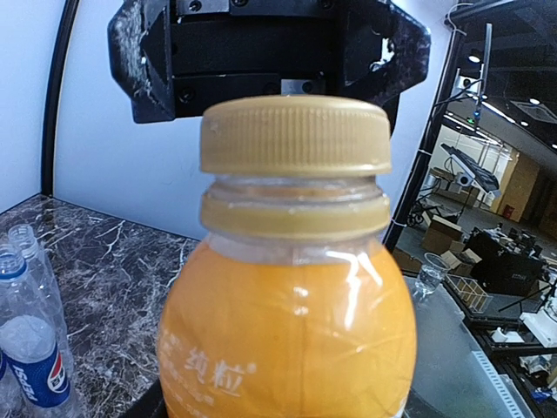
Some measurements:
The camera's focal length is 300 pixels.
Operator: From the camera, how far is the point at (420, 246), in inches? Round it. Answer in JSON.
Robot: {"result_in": 127}
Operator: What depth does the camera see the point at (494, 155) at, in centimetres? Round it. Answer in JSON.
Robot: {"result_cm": 393}
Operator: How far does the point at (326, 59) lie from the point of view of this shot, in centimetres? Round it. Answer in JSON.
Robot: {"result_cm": 14}
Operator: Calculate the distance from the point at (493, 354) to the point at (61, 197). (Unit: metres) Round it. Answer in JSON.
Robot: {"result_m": 1.26}
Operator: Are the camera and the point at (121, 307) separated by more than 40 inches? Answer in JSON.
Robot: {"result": false}
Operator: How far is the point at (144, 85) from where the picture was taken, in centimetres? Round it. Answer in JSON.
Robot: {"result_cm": 8}
